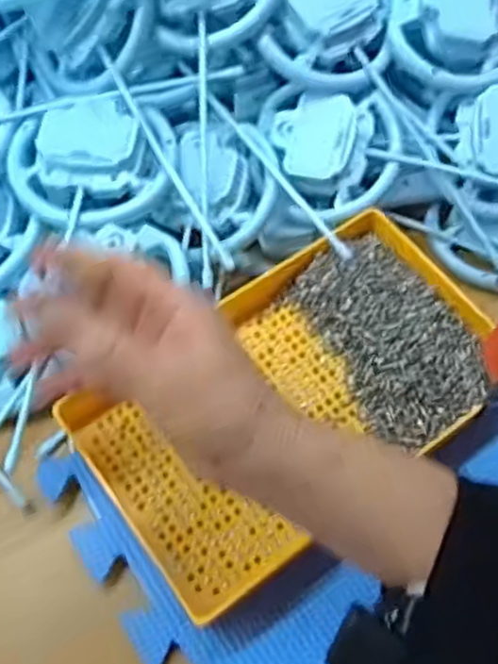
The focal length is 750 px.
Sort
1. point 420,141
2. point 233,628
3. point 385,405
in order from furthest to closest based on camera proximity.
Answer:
point 420,141, point 385,405, point 233,628

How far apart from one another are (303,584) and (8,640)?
0.557 ft

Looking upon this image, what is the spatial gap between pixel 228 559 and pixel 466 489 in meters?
0.146

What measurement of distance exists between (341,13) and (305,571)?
345 mm

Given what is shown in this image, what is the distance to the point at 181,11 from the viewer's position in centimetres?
47.9

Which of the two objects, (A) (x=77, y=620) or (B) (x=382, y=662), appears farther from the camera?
(A) (x=77, y=620)

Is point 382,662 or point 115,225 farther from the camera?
point 115,225

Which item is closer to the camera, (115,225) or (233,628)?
(233,628)

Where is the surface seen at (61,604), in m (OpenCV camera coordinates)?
(-0.109, 0.159, 0.436)

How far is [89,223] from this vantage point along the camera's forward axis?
0.455 metres

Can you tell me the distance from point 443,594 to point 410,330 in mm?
183

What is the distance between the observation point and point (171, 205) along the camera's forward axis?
0.490 m

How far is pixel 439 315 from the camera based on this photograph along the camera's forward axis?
0.469 metres

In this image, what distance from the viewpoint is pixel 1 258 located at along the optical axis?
1.534ft

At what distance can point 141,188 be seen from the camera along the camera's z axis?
0.463m

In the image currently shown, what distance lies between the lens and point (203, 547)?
413mm

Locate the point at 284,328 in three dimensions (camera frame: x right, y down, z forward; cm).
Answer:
(2.3, -0.2, 47.9)

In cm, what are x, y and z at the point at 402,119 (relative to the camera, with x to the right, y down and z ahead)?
(10.2, -14.0, 49.6)

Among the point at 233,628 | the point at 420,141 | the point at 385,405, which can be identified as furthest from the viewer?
the point at 420,141

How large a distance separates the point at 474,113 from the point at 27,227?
29.7 centimetres

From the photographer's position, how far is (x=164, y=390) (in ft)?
1.013

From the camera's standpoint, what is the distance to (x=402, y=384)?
17.61 inches

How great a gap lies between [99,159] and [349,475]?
0.259 meters
